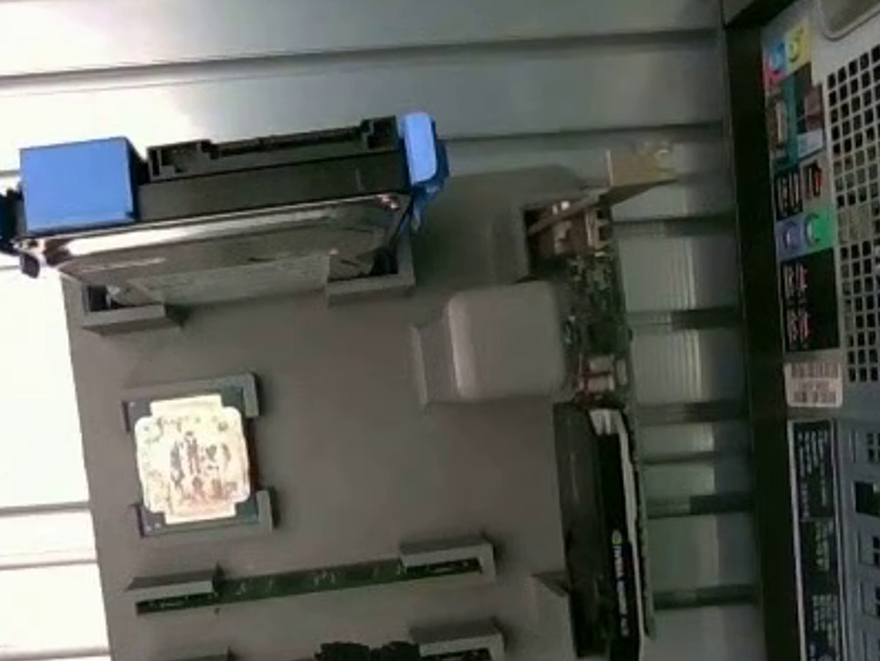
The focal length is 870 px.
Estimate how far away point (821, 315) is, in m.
0.326
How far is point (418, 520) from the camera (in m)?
0.360
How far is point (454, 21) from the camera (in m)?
0.367
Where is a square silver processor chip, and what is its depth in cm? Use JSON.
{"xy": [189, 441], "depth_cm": 34.6}
